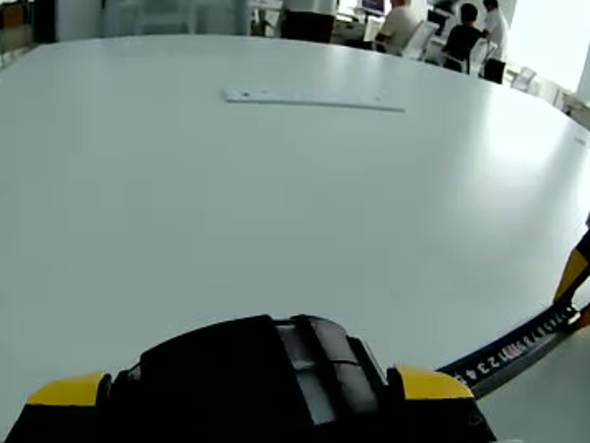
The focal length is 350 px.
From this vantage point, how far off is point (x=225, y=164)? Answer in centimetres. Number only.
=> 28.7
What's the depth to point (x=526, y=417)? Answer in centimetres. Number only.
=> 14.2
From the camera, how far is point (x=552, y=162)? Answer in centimetres. Number only.
=> 44.6
